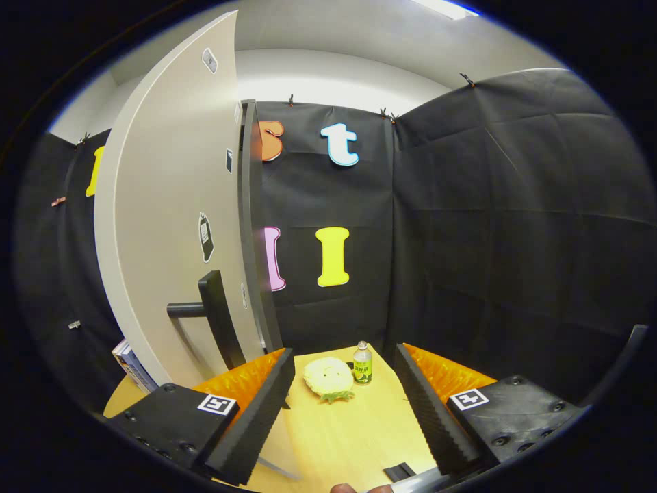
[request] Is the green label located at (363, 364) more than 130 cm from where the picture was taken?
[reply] no
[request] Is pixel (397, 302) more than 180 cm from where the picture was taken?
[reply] no
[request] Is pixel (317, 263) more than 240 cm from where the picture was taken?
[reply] no
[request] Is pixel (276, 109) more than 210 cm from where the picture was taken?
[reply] no
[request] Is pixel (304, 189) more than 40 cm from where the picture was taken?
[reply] yes
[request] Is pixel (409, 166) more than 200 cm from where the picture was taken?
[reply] no
